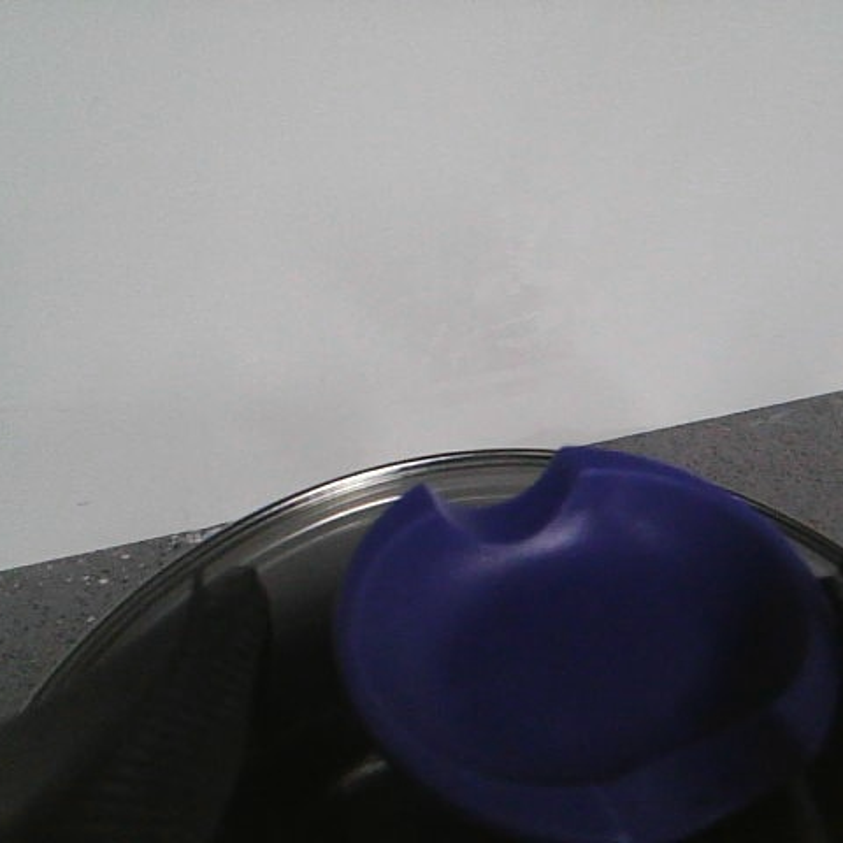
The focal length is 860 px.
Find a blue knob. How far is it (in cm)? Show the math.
Location: (594, 657)
Endpoints: (336, 645), (833, 645)
Apparent span = 833 − 336 = 497 px
True span ≈ 5.9 cm
Distance from the camera = focal length × true span / apparent span = 860 × 5.9 / 497 = 10.2 cm
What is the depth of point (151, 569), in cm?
36.4
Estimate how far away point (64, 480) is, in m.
0.350
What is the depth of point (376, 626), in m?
0.109
